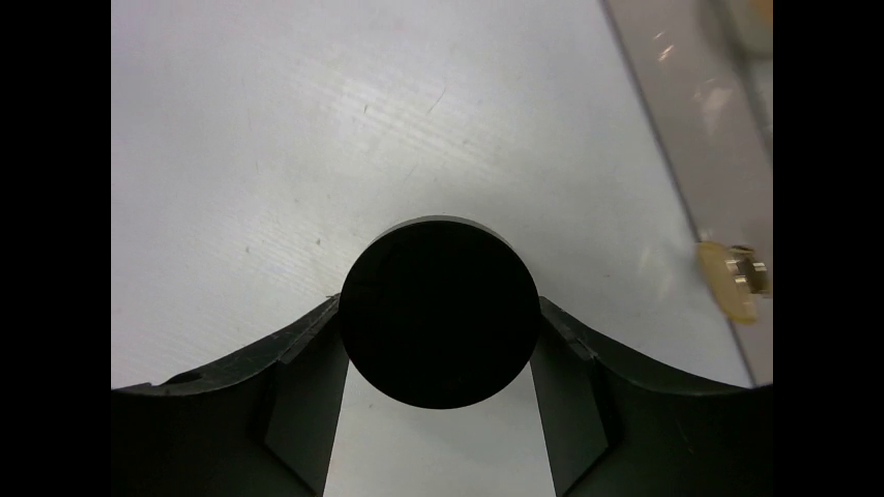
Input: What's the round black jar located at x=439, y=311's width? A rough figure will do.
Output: 64 mm
